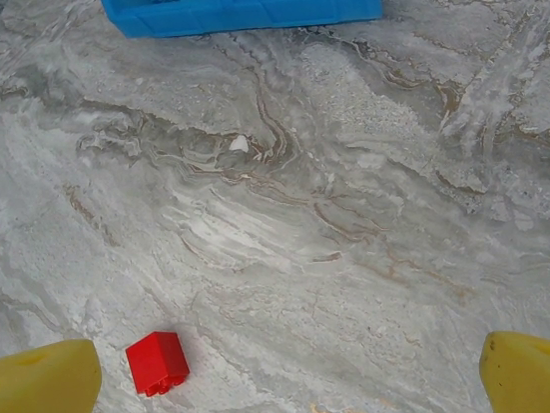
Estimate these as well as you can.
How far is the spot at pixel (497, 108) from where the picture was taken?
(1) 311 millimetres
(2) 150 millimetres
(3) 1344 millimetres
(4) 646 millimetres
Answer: 1
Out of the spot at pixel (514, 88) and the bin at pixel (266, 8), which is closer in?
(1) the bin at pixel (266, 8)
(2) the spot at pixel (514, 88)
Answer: 2
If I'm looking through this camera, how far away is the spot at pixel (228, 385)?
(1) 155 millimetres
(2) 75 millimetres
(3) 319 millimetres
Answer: 3
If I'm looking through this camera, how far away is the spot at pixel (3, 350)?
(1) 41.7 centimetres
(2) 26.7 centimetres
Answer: 1
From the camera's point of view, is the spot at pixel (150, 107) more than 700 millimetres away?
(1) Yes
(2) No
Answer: 2
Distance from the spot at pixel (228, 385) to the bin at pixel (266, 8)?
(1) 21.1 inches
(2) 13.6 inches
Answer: 2
